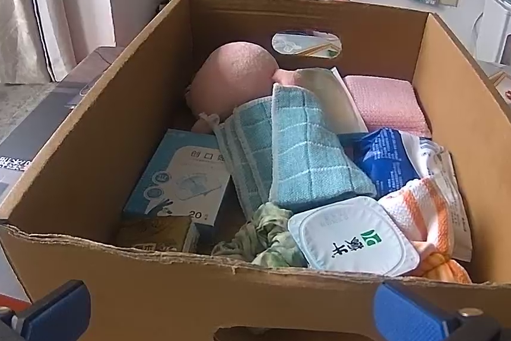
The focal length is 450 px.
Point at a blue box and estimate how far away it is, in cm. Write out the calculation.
Location: (178, 180)
Opposite edges: (144, 170), (229, 185)
Apparent span = √((229 - 144)² + (185 - 170)²) = 86 px
Real span ≈ 7.2 cm
Distance = focal length × real span / apparent span = 450 × 7.2 / 86 = 37.7 cm
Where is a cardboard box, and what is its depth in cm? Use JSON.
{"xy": [122, 281], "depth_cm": 19.3}
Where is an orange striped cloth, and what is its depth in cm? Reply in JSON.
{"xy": [424, 208], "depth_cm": 24.8}
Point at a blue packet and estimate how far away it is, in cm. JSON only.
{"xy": [389, 158], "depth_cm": 32.5}
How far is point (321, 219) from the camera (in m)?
0.259
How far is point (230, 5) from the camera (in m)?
0.488
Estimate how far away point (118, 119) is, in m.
0.328
